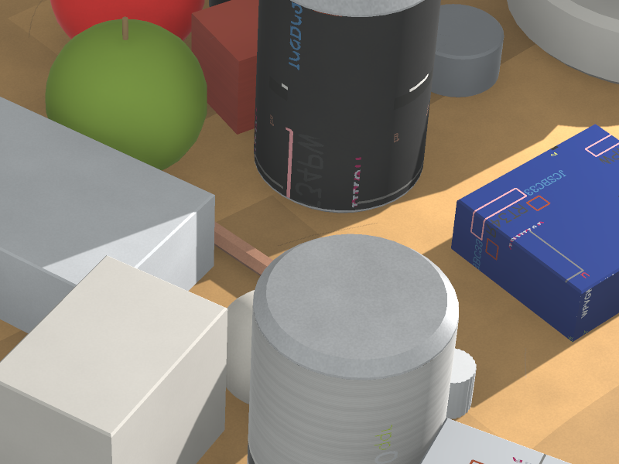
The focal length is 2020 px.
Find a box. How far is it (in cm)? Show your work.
Pixel: (552, 232)
Edge pixels: (519, 166), (605, 321)
Size in pixels = √((605 − 519)² + (321 − 166)²) = 177 px
Actual size ≈ 7.6 cm
Depth = focal length × actual size / size in pixels = 2020 × 7.6 / 177 = 86.7 cm
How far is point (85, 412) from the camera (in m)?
0.68
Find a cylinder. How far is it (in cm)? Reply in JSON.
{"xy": [466, 51], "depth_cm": 90.8}
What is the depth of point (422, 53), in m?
0.81
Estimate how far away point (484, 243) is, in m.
0.82
